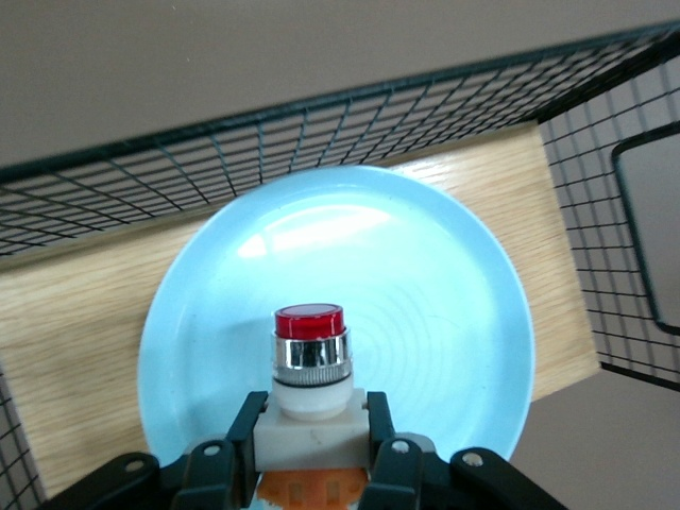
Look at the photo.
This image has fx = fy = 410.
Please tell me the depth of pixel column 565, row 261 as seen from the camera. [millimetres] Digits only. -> 299
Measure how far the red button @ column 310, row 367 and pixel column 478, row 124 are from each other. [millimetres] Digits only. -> 195
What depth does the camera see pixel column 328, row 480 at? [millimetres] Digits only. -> 133
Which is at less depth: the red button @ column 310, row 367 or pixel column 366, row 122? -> red button @ column 310, row 367
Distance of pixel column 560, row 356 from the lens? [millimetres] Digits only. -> 300
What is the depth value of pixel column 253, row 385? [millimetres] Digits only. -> 225
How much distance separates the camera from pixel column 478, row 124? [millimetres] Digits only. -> 259
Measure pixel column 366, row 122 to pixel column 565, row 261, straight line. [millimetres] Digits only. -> 191
